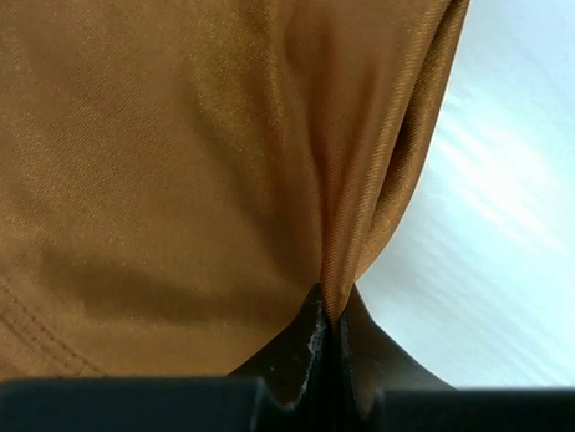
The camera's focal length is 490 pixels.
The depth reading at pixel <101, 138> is 5.4 inches.
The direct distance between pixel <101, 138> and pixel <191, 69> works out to 1.2 inches.
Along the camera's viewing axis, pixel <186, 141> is 5.4 inches out.
